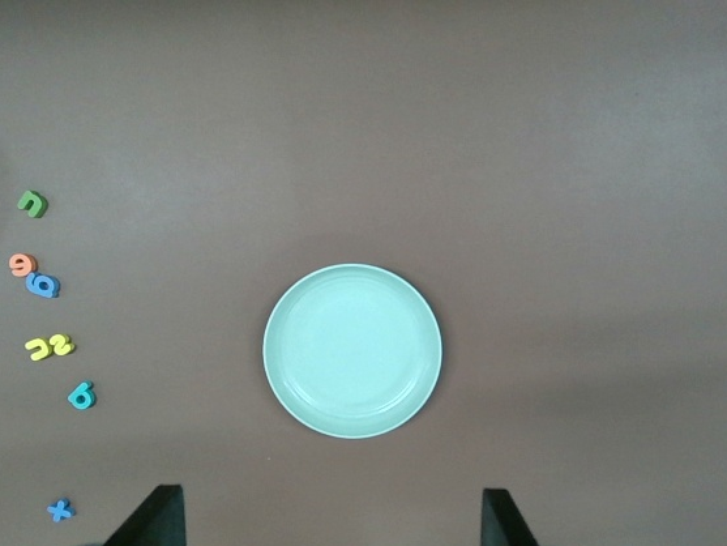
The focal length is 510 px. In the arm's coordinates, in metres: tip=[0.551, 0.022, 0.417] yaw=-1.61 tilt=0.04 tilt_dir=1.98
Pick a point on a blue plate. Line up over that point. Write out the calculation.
Blue plate: at (351, 338)
Going straight down, the gripper lands at: (371, 319)
Offset right in the image ~ -0.022 m
Offset up in the image ~ -0.022 m
Image right, in the arm's axes = (cos(yaw), sin(yaw)) = (cos(-1.61), sin(-1.61)) = (-0.039, -0.999)
Image up, in the arm's axes = (-sin(yaw), cos(yaw)) = (0.999, -0.039)
Move = offset right * image right + offset up * image up = -0.022 * (-0.039, -0.999) + (-0.022) * (0.999, -0.039) = (-0.021, 0.023) m
Target = tip + move = (0.551, 0.022) + (-0.021, 0.023) = (0.530, 0.045) m
Distance to move = sqrt((-0.021)**2 + 0.023**2) = 0.031 m
Lined up already (within 0.02 m)? 0.031 >= 0.02, so no
